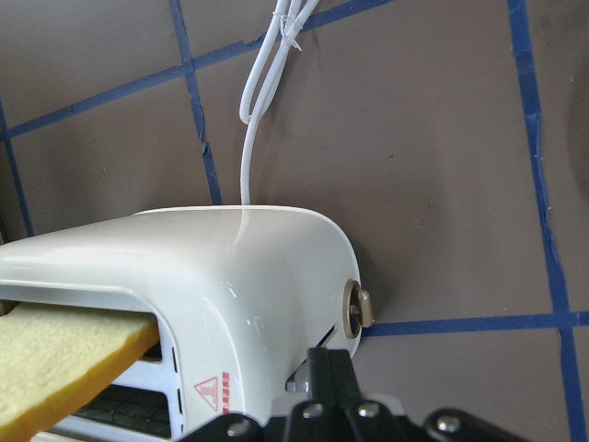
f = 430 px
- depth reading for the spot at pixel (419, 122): 295 mm
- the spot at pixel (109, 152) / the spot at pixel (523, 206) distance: 352 mm
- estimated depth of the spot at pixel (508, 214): 282 mm
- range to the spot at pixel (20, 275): 224 mm
